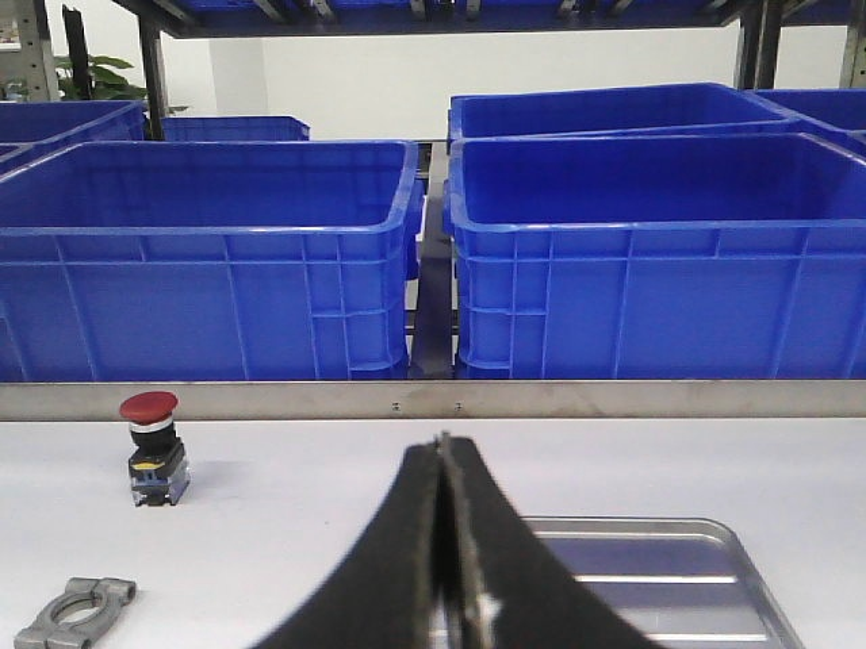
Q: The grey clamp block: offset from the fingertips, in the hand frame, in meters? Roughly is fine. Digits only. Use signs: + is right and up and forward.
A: (-0.19, -0.22, 0.20)
